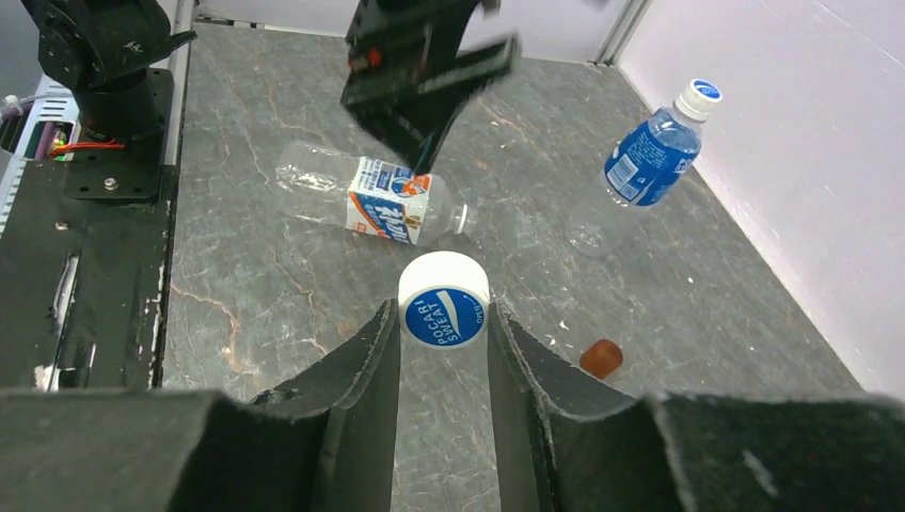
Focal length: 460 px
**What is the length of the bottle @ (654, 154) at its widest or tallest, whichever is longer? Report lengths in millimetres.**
210

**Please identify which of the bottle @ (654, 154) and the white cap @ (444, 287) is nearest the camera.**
white cap

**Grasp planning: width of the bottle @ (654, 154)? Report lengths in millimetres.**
62

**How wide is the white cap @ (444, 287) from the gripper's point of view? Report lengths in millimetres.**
27

